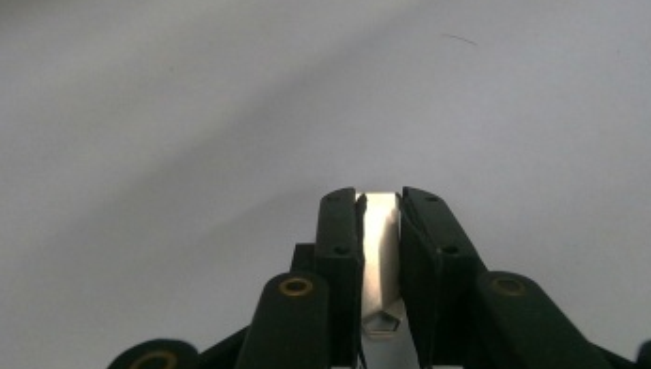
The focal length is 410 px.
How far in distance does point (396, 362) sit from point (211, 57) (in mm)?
105

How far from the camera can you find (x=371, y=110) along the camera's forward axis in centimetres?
12.6

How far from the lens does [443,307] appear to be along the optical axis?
7.2cm

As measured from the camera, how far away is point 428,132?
0.405ft

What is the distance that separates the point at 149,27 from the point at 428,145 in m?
0.10

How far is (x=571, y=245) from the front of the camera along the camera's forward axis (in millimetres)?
112

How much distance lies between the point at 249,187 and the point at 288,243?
0.02m

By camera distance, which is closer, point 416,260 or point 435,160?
point 416,260

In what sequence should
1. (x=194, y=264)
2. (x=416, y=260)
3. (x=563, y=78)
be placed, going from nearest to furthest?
(x=416, y=260) → (x=194, y=264) → (x=563, y=78)

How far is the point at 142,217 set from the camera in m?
0.11

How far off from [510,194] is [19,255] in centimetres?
13.7

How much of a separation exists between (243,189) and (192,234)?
0.02m

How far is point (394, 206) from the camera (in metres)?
0.10

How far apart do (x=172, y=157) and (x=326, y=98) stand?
0.161 feet

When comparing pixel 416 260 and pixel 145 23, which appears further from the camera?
pixel 145 23

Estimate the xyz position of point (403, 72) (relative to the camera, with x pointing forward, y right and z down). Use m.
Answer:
(0.131, 0.025, -0.036)

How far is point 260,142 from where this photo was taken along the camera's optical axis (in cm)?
12.2

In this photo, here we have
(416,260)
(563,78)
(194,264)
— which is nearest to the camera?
(416,260)

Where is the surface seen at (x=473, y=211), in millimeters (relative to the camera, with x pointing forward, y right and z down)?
(115, 42, 8)

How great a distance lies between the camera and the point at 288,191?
0.12 meters

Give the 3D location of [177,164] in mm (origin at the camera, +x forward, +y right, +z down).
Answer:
(119, -43, -6)

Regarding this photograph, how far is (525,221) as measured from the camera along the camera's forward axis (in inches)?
4.51
